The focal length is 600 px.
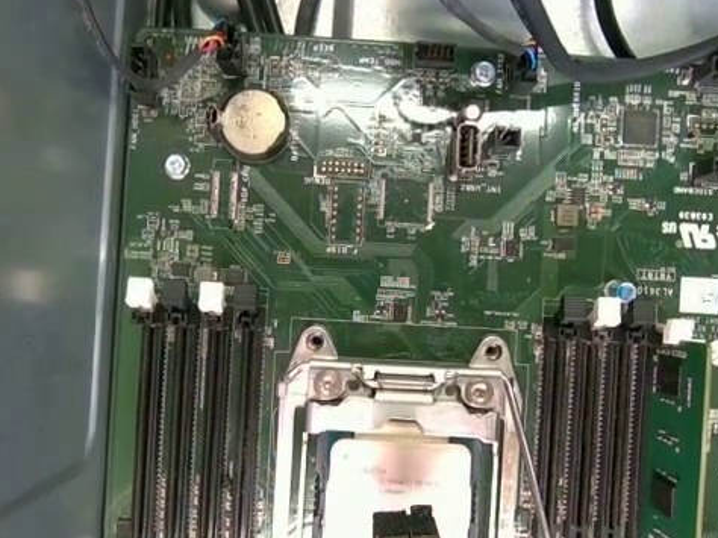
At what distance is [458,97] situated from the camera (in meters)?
0.192

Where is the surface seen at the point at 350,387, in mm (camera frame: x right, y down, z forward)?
(-2, 36, 184)

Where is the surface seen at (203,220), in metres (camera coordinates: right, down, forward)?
(-0.048, -0.015, 0.190)

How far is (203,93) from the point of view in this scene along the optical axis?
0.192 meters

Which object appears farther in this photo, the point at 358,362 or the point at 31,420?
the point at 358,362

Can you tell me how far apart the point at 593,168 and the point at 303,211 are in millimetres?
93

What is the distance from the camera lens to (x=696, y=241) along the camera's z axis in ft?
0.625

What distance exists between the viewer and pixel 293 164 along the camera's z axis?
0.191 metres

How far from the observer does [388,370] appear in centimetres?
18.2

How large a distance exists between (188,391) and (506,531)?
10.8 centimetres

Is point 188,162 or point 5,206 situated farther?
point 188,162

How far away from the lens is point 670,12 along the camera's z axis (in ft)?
0.679

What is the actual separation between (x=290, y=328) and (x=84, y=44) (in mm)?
98

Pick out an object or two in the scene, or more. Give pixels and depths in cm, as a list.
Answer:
- cover [390,397]: 18.1 cm
- cpu [377,473]: 17.7 cm

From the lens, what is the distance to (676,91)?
193 mm

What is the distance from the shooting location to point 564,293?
0.620 feet

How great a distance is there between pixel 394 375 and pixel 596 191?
8.7 centimetres

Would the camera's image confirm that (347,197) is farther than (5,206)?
Yes
